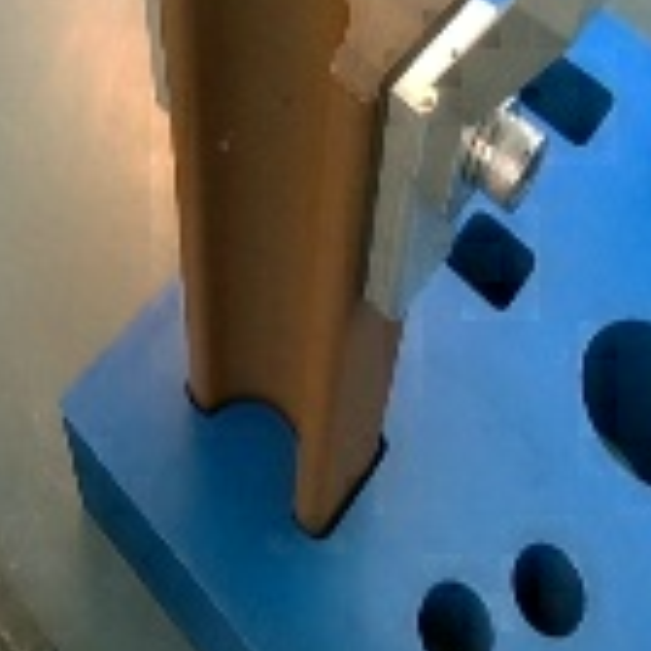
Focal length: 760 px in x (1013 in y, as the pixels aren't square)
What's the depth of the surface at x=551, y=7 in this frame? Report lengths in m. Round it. 0.09 m
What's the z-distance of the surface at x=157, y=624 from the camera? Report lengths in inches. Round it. 9 in
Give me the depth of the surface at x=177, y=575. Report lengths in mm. 189 mm
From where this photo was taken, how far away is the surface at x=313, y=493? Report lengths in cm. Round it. 17 cm
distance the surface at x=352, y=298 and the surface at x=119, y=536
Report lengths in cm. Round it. 12 cm
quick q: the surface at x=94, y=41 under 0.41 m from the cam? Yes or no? yes
